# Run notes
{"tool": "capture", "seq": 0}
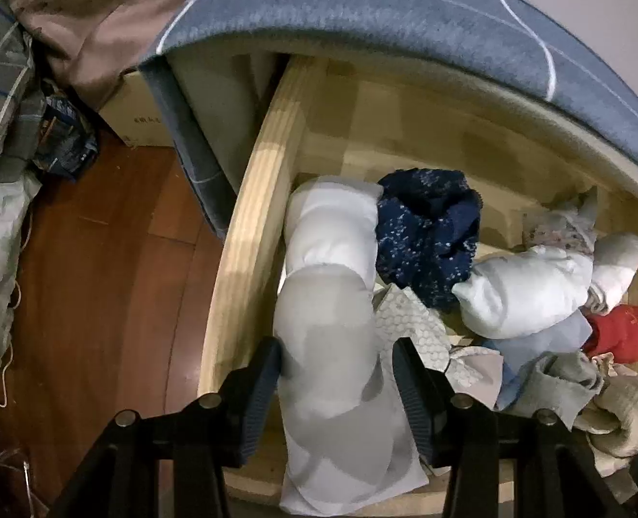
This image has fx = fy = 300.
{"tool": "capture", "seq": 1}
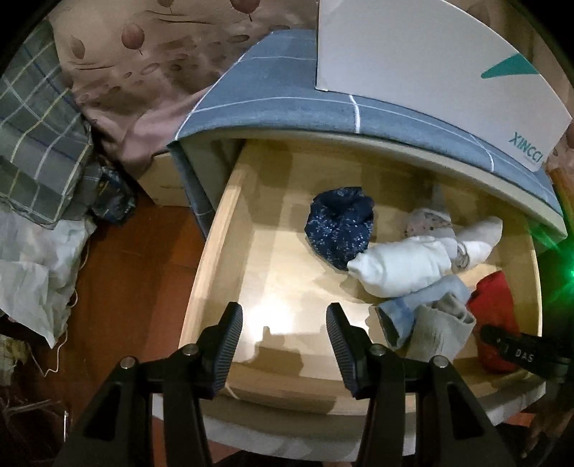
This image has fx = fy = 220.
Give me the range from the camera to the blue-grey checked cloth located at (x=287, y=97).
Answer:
137 millimetres.
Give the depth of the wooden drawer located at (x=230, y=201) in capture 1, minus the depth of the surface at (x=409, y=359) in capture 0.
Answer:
93 millimetres.
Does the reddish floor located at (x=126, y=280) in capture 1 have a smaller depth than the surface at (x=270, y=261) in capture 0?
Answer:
Nope.
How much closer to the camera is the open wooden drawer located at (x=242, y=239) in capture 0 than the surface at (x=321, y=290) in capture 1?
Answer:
107 millimetres.
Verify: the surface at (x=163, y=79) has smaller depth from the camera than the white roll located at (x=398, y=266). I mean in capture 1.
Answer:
Nope.
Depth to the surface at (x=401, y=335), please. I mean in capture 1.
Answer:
166 millimetres.
